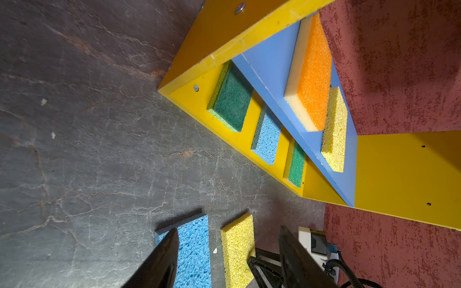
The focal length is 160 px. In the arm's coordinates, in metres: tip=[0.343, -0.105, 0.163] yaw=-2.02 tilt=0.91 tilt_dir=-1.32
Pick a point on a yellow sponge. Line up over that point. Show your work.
Yellow sponge: at (237, 233)
Where the gripper would land: (140, 192)
Offset right in the image ≈ 0.165 m
Offset up in the image ≈ -0.092 m
Image right, in the arm's axes = (cos(yaw), sin(yaw)) = (cos(-2.02), sin(-2.02)) = (-0.434, -0.901)
Image up, in the arm's axes = (-sin(yaw), cos(yaw)) = (0.901, -0.434)
Move = offset right × image right + offset up × image up = 0.165 × (-0.434, -0.901) + (-0.092) × (0.901, -0.434) = (-0.155, -0.109) m
New position = tip + move = (0.343, -0.105) + (-0.155, -0.109) = (0.188, -0.214) m
Distance to move = √((-0.155)² + (-0.109)²) = 0.189 m
Lined up to begin with (within 0.02 m)? 0.189 ≥ 0.02, so no
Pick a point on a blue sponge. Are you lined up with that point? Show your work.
Blue sponge: at (264, 145)
Where the gripper would land: (140, 192)
Offset right in the image ≈ 0.238 m
Offset up in the image ≈ 0.064 m
Image right, in the arm's axes = (cos(yaw), sin(yaw)) = (cos(-2.02), sin(-2.02)) = (-0.434, -0.901)
Image up, in the arm's axes = (-sin(yaw), cos(yaw)) = (0.901, -0.434)
Move = offset right × image right + offset up × image up = 0.238 × (-0.434, -0.901) + 0.064 × (0.901, -0.434) = (-0.046, -0.242) m
New position = tip + move = (0.343, -0.105) + (-0.046, -0.242) = (0.297, -0.347) m
Distance to move = √((-0.046)² + (-0.242)²) = 0.246 m
Lined up (within 0.02 m)? 0.246 ≥ 0.02, so no
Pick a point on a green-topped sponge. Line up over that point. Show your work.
Green-topped sponge: at (228, 106)
Where the gripper would land: (140, 192)
Offset right in the image ≈ 0.121 m
Offset up in the image ≈ 0.120 m
Image right, in the arm's axes = (cos(yaw), sin(yaw)) = (cos(-2.02), sin(-2.02)) = (-0.434, -0.901)
Image up, in the arm's axes = (-sin(yaw), cos(yaw)) = (0.901, -0.434)
Move = offset right × image right + offset up × image up = 0.121 × (-0.434, -0.901) + 0.120 × (0.901, -0.434) = (0.056, -0.161) m
New position = tip + move = (0.343, -0.105) + (0.056, -0.161) = (0.399, -0.266) m
Distance to move = √(0.056² + (-0.161)²) = 0.170 m
Lined up to begin with (within 0.02 m)? 0.170 ≥ 0.02, so no
